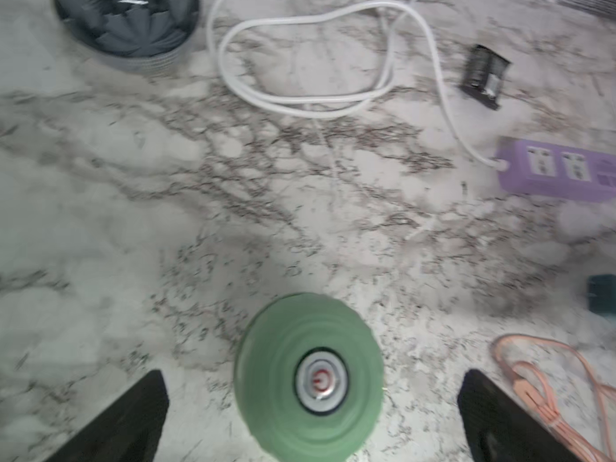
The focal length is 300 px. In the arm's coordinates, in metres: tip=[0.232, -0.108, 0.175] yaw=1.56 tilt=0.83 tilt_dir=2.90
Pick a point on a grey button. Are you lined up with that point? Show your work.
Grey button: at (320, 383)
Where the gripper would land if lowered vertically: (284, 365)
Error right in the picture ≈ 0.018 m
Error up in the picture ≈ -0.008 m
Picture right, in the arm's axes = (cos(yaw), sin(yaw)) = (cos(1.56), sin(1.56)) = (0.011, 1.000)
Picture up, in the arm's axes = (-sin(yaw), cos(yaw)) = (-1.000, 0.011)
Move = error right × picture right + error up × picture up = 0.018 × (0.011, 1.000) + (-0.008) × (-1.000, 0.011) = (0.008, 0.018) m
New position = tip + move = (0.232, -0.108) + (0.008, 0.018) = (0.240, -0.090) m
Length of the move = √(0.008² + 0.018²) = 0.01970 m
Lined up (within 0.02 m)? 0.01970 < 0.02, so yes
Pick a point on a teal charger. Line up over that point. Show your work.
Teal charger: at (615, 302)
Where the gripper would land if lowered vertically: (284, 365)
Error right in the picture ≈ 0.362 m
Error up in the picture ≈ 0.035 m
Picture right, in the arm's axes = (cos(yaw), sin(yaw)) = (cos(1.56), sin(1.56)) = (0.011, 1.000)
Picture up, in the arm's axes = (-sin(yaw), cos(yaw)) = (-1.000, 0.011)
Move = error right × picture right + error up × picture up = 0.362 × (0.011, 1.000) + 0.035 × (-1.000, 0.011) = (-0.031, 0.362) m
New position = tip + move = (0.232, -0.108) + (-0.031, 0.362) = (0.201, 0.254) m
Length of the move = √((-0.031)² + 0.362²) = 0.363 m
Lined up before the move (within 0.02 m)? 0.363 ≥ 0.02, so no
